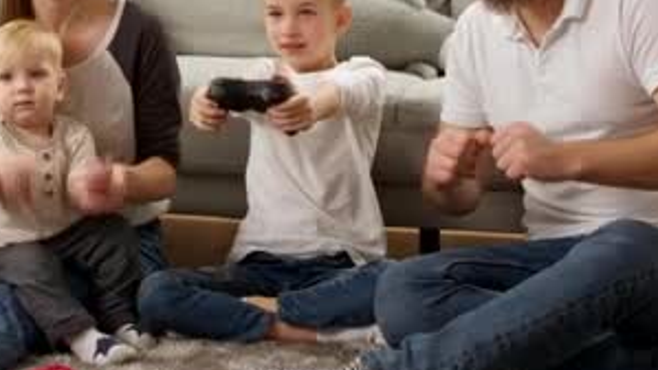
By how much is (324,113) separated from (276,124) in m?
0.09

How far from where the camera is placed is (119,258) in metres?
2.88

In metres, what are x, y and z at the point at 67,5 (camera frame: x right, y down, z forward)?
(-0.45, -0.30, 2.94)

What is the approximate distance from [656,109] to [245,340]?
0.79 meters

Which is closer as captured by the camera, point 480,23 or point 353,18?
point 480,23

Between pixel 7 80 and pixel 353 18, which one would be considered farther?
pixel 353 18

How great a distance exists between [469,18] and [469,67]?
2.9 inches

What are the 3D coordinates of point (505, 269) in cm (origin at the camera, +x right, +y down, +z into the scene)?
(26, 12, 259)

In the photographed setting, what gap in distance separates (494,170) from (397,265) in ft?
1.65

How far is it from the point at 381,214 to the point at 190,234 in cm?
76

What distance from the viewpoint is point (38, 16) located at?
293 cm

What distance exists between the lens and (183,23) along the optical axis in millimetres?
3877

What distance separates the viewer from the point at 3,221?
281 centimetres

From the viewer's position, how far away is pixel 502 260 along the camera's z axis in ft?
8.51

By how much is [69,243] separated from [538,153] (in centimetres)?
90

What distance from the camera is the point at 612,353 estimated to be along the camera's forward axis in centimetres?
256

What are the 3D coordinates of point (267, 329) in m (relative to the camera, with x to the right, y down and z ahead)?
(-0.10, 0.24, 2.85)

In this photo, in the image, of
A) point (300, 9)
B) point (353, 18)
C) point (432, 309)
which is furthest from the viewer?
point (353, 18)

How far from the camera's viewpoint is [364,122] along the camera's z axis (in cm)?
302

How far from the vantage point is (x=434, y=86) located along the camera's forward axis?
11.2 feet

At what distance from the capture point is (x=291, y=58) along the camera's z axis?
9.98ft

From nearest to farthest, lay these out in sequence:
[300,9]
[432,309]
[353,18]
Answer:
[432,309], [300,9], [353,18]
